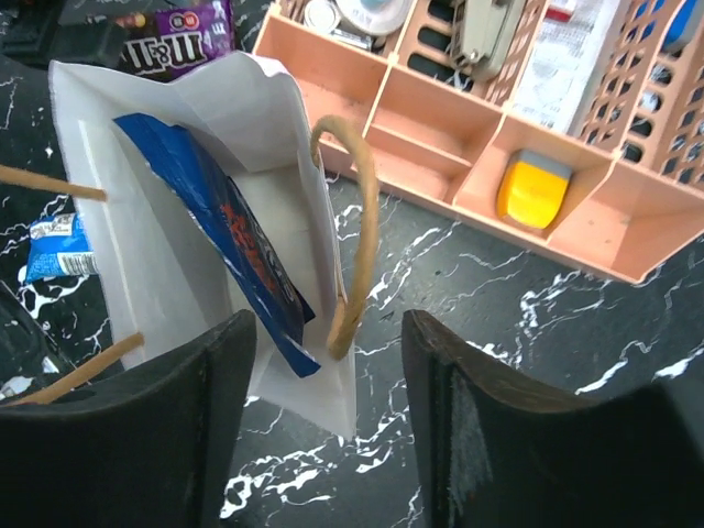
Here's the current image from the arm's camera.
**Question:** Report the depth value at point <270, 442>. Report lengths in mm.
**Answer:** 366 millimetres.

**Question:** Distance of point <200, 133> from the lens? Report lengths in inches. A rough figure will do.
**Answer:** 8 inches.

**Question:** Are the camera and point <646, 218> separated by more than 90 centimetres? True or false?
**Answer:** False.

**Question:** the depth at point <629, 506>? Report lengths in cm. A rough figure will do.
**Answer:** 4 centimetres.

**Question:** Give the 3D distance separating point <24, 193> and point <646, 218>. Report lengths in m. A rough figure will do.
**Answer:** 0.51 metres.

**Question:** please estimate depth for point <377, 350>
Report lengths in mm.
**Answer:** 368 millimetres.

